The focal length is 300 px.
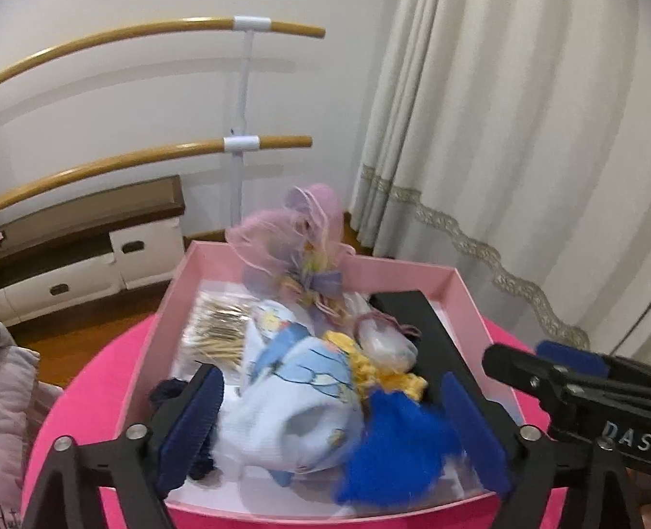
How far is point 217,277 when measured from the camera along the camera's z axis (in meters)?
0.343

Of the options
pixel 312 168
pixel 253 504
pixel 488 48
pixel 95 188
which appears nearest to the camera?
pixel 253 504

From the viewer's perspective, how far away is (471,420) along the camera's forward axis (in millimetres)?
75

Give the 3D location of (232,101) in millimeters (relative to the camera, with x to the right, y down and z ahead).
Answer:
(-368, -660, 1058)

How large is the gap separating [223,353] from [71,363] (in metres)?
1.182

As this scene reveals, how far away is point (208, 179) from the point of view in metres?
1.232

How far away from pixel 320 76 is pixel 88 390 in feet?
4.372

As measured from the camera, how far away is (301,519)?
16.3cm

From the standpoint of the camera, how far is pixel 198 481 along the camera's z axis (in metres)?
0.171

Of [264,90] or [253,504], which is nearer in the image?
[253,504]

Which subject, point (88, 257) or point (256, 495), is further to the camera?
point (88, 257)

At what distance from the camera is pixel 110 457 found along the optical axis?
0.156 ft

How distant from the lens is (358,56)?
1.138m

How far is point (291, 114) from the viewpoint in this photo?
1203mm

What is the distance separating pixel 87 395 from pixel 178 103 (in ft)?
3.654

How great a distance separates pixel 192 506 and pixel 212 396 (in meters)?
0.157

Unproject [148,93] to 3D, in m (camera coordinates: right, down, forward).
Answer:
(-0.664, -0.662, 0.880)

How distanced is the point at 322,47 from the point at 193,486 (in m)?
1.405

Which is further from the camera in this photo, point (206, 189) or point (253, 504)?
point (206, 189)

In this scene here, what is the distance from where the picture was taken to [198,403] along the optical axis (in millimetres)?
76

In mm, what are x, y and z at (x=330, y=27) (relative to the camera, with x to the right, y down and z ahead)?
(19, -1004, 1002)

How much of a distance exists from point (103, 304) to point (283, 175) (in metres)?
1.032

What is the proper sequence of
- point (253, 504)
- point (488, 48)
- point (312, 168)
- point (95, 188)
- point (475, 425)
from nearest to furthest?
point (475, 425)
point (253, 504)
point (488, 48)
point (95, 188)
point (312, 168)
